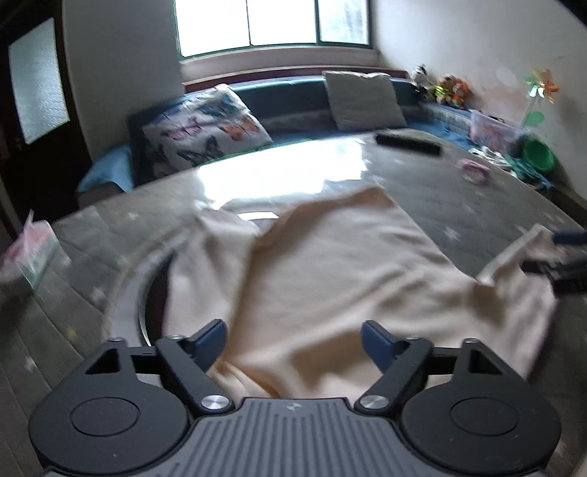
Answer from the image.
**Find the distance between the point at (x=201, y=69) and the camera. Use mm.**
1804 mm, roughly.

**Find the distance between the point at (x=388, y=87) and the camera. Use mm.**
1687 mm, roughly.

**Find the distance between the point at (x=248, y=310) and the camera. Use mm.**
235 mm, roughly.

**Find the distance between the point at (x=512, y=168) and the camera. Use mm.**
1113 mm, roughly.

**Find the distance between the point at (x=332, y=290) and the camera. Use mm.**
248 mm, roughly.

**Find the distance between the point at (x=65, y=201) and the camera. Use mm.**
1497 mm, roughly.

